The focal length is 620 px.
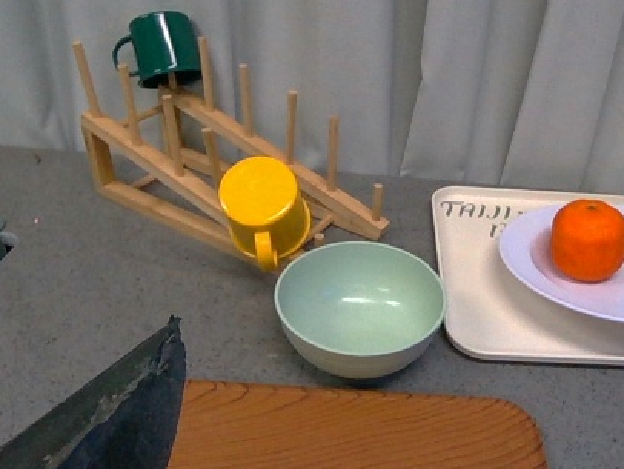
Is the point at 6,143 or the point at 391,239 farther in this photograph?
the point at 6,143

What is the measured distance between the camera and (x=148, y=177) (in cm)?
73.0

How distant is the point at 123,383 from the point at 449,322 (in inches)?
18.53

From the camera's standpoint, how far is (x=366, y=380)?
48.2 centimetres

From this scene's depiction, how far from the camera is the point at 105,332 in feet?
1.760

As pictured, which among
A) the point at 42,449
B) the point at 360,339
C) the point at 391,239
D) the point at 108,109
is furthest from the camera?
the point at 108,109

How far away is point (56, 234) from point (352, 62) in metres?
0.364

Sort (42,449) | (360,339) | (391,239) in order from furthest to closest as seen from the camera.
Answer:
(391,239) → (360,339) → (42,449)

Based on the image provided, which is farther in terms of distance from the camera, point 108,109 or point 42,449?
point 108,109

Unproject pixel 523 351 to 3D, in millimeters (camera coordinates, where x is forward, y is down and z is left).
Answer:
(501, 99, -178)

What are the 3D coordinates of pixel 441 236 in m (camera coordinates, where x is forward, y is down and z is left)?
(0.655, 0.002, -0.141)

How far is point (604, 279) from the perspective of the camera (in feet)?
1.837

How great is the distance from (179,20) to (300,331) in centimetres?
39.7

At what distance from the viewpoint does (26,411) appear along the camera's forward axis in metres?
0.466

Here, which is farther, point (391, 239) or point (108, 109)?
point (108, 109)

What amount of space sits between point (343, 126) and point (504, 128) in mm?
194

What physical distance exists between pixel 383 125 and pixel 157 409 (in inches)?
26.27

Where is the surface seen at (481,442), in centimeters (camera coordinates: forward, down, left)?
(42.3, 14.7, -12.0)

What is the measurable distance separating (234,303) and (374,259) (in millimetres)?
134

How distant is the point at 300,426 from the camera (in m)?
0.437

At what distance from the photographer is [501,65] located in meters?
0.678

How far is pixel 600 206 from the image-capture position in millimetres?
556

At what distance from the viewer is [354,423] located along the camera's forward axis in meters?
0.438
